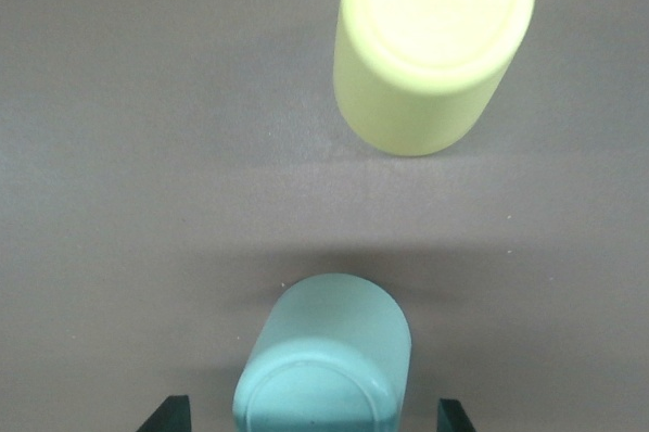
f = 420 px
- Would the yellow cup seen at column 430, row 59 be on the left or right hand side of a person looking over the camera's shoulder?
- Right.
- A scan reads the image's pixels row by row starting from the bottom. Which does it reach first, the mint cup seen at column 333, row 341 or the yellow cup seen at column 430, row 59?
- The mint cup.
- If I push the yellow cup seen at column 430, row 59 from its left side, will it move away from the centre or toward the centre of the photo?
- Away from the centre.
